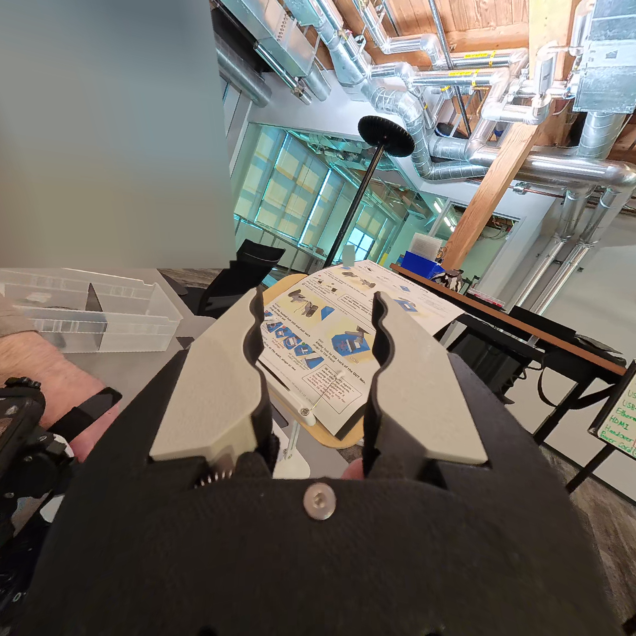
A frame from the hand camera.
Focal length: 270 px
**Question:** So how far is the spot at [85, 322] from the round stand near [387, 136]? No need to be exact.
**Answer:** 1.9 metres

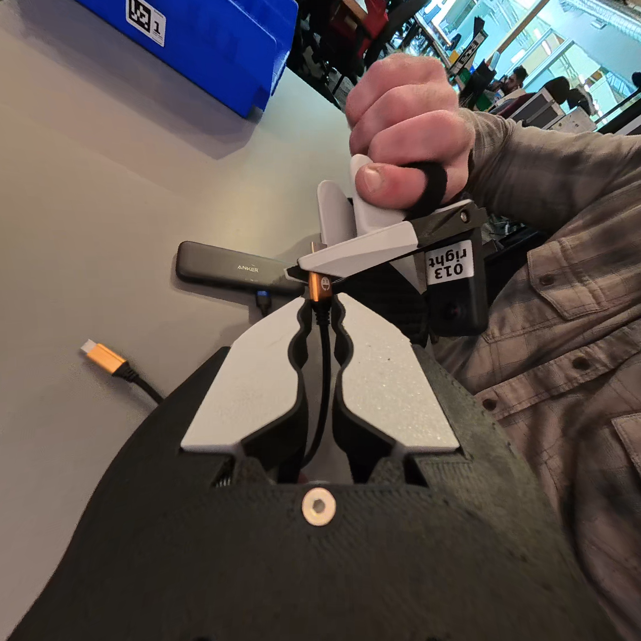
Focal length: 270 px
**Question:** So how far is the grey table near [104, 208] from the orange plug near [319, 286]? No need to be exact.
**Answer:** 0.2 metres

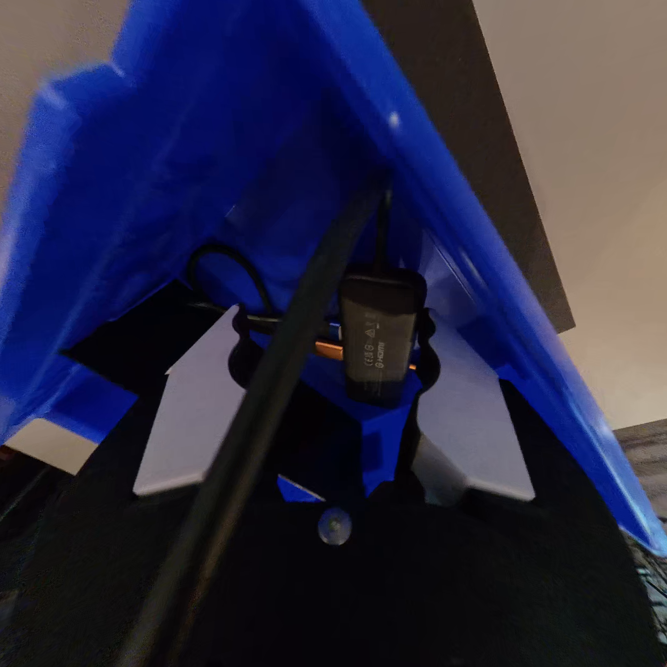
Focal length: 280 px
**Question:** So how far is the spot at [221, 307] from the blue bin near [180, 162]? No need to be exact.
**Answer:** 0.1 metres

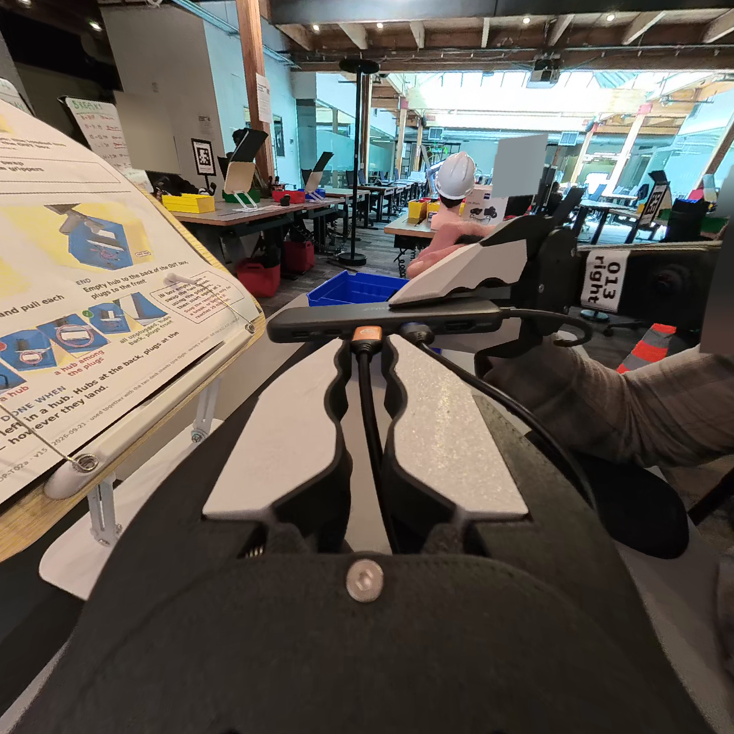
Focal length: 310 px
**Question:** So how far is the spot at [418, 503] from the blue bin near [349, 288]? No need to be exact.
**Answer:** 0.8 metres

